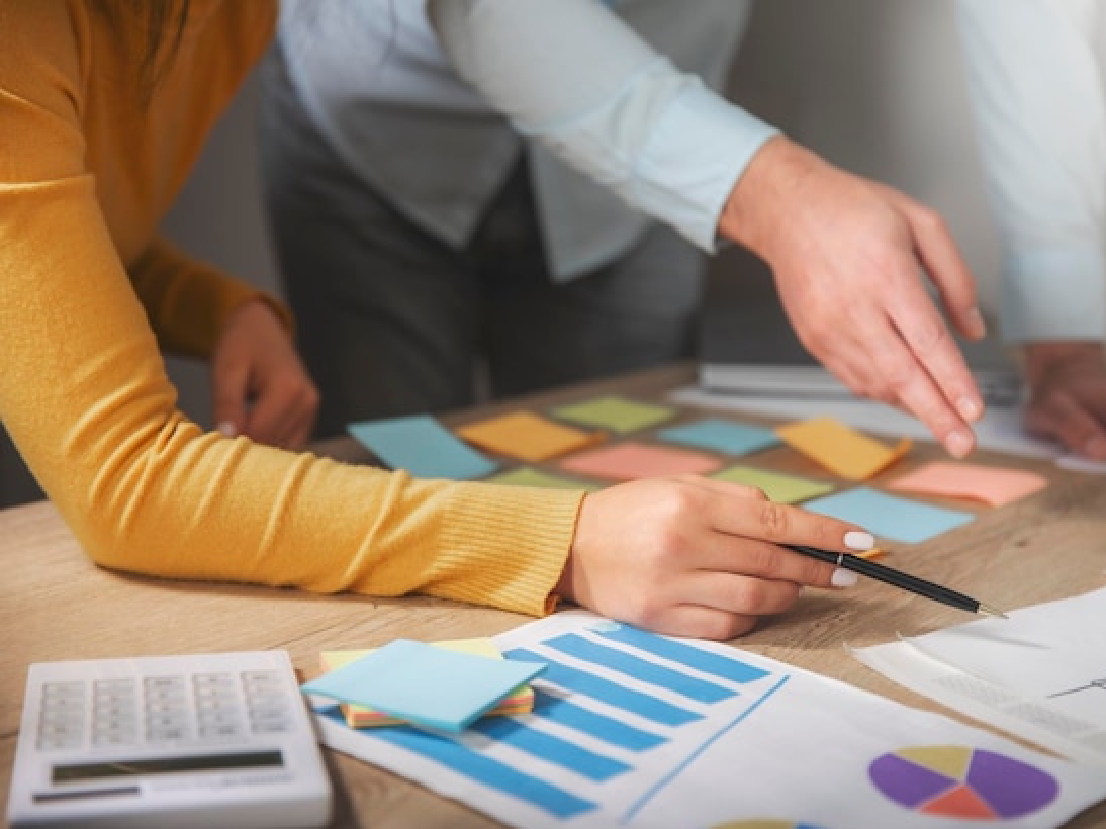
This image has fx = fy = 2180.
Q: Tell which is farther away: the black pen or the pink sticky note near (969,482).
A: When the black pen and the pink sticky note near (969,482) are compared by camera distance, the farther is the pink sticky note.
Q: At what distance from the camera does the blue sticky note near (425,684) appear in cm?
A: The camera depth at the blue sticky note near (425,684) is 90.9 centimeters.
